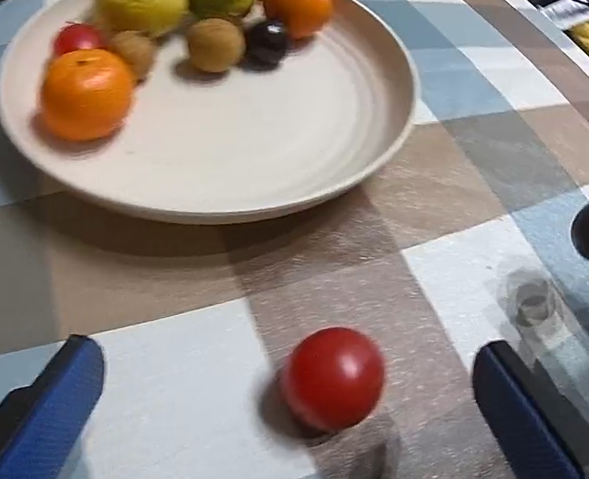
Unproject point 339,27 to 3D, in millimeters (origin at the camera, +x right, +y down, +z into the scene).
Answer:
(26, -122, 250)

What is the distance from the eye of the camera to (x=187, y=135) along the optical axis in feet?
0.65

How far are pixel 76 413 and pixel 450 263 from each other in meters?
0.15

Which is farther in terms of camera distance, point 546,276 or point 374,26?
point 374,26

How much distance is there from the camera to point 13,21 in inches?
9.28

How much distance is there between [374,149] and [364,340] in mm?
93

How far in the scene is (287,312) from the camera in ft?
0.53

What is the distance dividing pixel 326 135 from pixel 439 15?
0.19 m

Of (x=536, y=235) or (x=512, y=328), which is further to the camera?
(x=536, y=235)

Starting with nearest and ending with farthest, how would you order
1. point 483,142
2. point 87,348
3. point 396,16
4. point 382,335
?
point 87,348
point 382,335
point 483,142
point 396,16

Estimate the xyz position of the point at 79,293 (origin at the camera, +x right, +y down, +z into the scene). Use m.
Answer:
(-0.075, 0.020, 0.150)

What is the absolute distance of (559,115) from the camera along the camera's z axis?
0.875ft

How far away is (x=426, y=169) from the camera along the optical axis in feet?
0.70

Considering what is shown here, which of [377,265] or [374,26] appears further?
[374,26]

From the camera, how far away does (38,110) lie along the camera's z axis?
0.597 feet

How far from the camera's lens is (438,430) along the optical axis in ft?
0.47

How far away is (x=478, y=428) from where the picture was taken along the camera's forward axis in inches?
5.75

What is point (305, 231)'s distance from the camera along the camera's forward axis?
181 millimetres

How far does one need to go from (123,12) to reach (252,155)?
0.10 metres

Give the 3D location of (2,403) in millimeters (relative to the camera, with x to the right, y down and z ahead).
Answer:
(-58, 34, 76)

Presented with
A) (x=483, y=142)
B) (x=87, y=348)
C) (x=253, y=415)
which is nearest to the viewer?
(x=87, y=348)

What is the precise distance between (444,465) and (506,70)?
261 mm

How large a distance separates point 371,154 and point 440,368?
0.09 m
